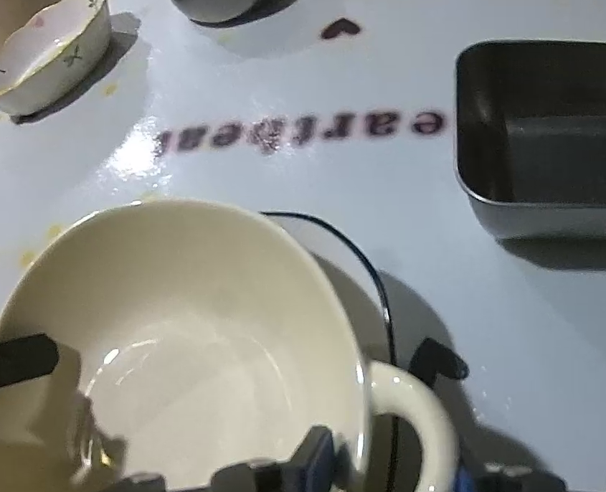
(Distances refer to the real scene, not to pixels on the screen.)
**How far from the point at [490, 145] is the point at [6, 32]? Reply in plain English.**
Looks like 534 millimetres.

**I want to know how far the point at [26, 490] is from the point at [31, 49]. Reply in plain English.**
I'd say 456 millimetres.

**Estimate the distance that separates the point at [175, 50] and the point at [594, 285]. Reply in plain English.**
353 millimetres

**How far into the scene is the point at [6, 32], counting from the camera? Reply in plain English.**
Roughly 499 millimetres.

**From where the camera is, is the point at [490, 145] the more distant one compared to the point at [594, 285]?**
Yes.

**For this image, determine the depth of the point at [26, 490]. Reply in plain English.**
Maybe 179 millimetres.

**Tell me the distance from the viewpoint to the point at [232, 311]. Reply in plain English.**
About 204 millimetres.

